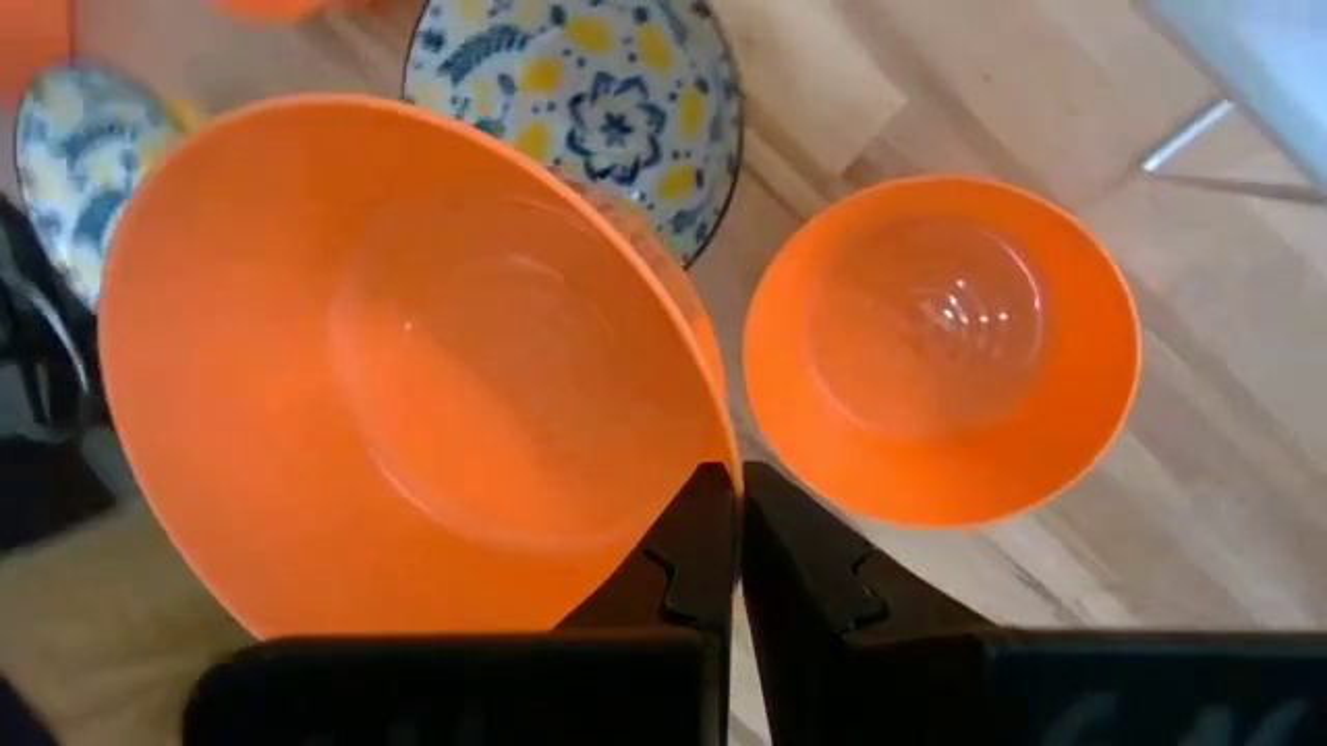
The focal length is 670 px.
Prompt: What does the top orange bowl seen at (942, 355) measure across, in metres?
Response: Width-wise, the top orange bowl seen at (942, 355) comes in at 0.119 metres.

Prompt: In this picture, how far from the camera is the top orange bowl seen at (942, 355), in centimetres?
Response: The camera sees the top orange bowl seen at (942, 355) at a depth of 25.2 centimetres.

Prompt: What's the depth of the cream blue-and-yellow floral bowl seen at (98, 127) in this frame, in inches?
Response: From the lens, the cream blue-and-yellow floral bowl seen at (98, 127) is about 12.2 inches away.

